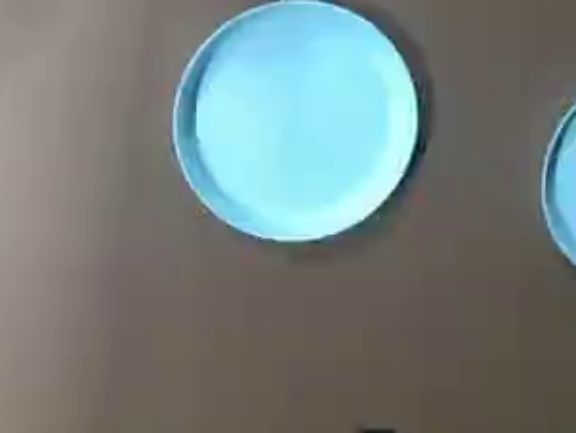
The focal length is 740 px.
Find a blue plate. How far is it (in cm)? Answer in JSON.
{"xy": [298, 98], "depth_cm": 57.2}
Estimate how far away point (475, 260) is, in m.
0.601
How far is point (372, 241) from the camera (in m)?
0.599
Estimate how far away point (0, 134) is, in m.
0.583
